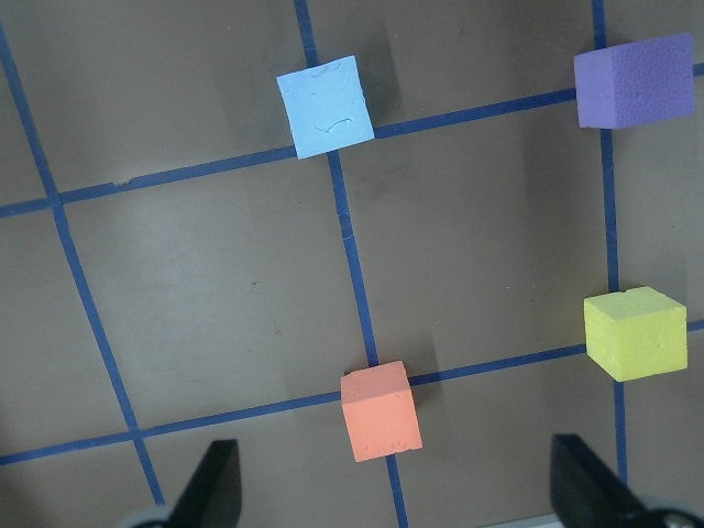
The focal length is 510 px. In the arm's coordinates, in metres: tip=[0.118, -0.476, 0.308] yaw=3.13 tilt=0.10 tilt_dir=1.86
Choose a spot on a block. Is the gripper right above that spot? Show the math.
Block: pixel (639, 83)
Going straight down, the gripper lands at: (357, 257)
Offset right in the picture ≈ 0.208 m
Offset up in the picture ≈ 0.138 m
Picture right, in the arm's axes = (cos(yaw), sin(yaw)) = (cos(3.13), sin(3.13)) = (-1.000, 0.012)
Picture up, in the arm's axes = (-sin(yaw), cos(yaw)) = (-0.012, -1.000)
Move = offset right · picture right + offset up · picture up = 0.208 · (-1.000, 0.012) + 0.138 · (-0.012, -1.000) = (-0.210, -0.136) m
Goal = tip + move = (0.118, -0.476) + (-0.210, -0.136) = (-0.092, -0.612) m
Distance to move = √((-0.210)² + (-0.136)²) = 0.250 m
Lined up (within 0.02 m)? 0.250 ≥ 0.02, so no
